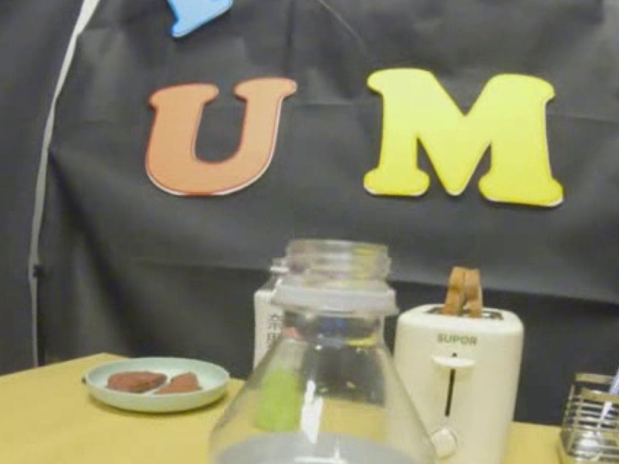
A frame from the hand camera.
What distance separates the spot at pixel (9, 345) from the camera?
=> 934 millimeters
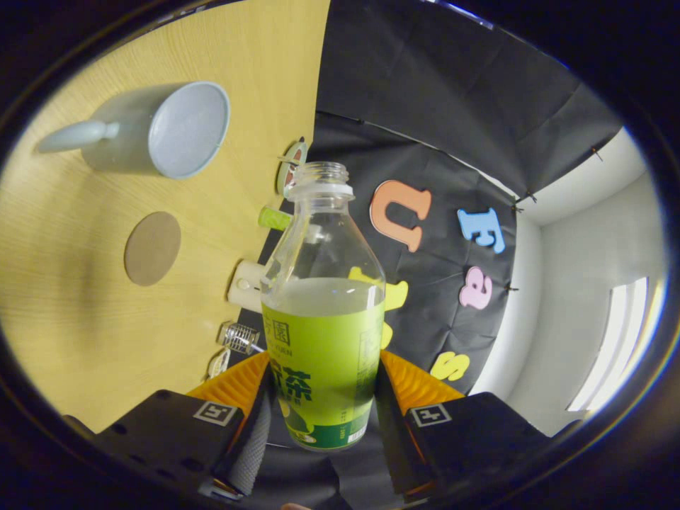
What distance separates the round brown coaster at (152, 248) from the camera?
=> 254 millimeters
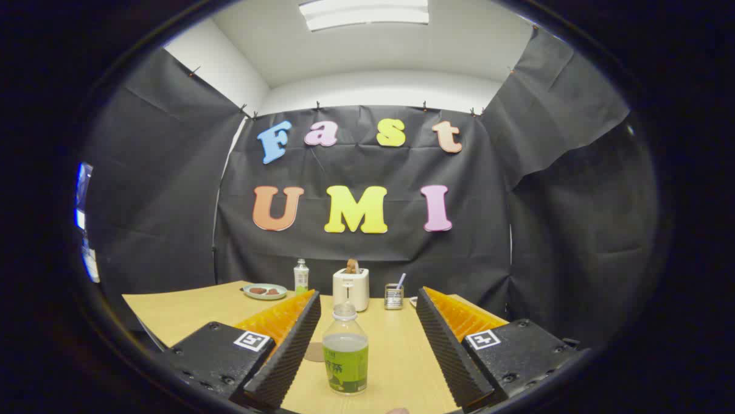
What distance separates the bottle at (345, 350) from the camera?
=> 166 millimeters
